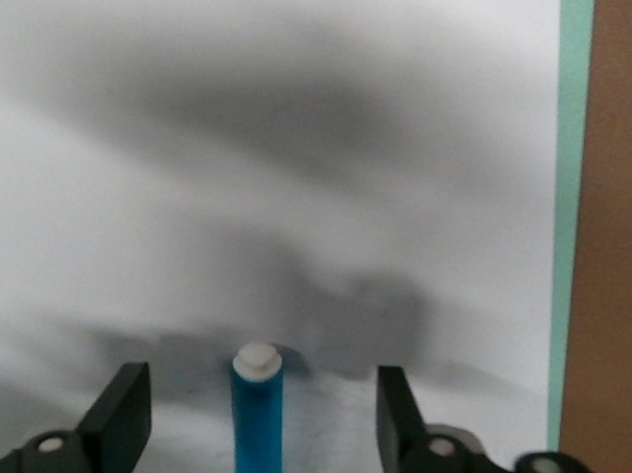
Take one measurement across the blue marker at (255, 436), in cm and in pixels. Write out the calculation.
Actual size ≈ 1.5 cm
Edges: (235, 436), (282, 436)
Size in the image = 282 − 235 = 47 px
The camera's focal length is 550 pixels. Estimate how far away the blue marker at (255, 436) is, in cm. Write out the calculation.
Depth = focal length × actual size ÷ size in the image = 550 × 1.5 ÷ 47 = 17.6 cm
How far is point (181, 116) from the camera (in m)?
0.15
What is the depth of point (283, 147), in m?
0.16
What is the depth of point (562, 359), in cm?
17.8
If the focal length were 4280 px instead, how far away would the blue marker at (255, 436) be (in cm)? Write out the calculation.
Depth = focal length × actual size ÷ size in the image = 4280 × 1.5 ÷ 47 = 136.6 cm
